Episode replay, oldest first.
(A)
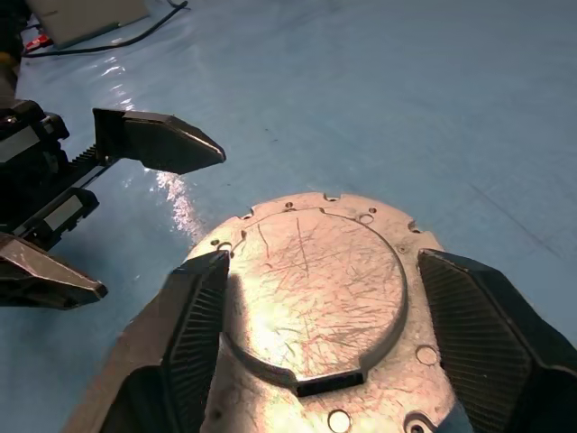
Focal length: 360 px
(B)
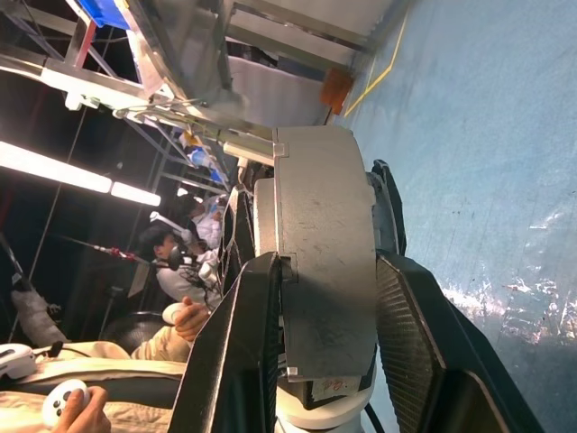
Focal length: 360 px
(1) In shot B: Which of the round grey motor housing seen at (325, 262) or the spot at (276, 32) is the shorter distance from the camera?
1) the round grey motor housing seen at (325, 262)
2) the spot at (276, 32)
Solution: 1) the round grey motor housing seen at (325, 262)
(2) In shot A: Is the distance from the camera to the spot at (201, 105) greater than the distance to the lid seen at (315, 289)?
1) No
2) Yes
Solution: 2) Yes
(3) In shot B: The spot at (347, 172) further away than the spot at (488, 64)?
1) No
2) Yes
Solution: 1) No
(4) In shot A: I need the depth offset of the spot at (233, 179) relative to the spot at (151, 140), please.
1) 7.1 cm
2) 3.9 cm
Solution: 1) 7.1 cm
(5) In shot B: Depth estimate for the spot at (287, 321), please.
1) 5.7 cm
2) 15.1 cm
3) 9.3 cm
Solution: 3) 9.3 cm
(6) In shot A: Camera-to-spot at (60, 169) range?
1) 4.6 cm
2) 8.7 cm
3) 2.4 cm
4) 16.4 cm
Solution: 4) 16.4 cm
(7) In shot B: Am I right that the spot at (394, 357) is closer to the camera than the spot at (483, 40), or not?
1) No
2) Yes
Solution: 2) Yes
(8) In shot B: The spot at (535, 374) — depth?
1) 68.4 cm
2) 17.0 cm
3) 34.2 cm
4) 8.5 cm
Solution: 2) 17.0 cm
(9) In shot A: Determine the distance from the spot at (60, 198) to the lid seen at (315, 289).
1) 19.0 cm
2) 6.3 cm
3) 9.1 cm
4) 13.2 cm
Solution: 4) 13.2 cm
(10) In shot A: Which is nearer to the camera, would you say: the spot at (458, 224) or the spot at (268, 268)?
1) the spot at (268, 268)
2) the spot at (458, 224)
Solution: 1) the spot at (268, 268)
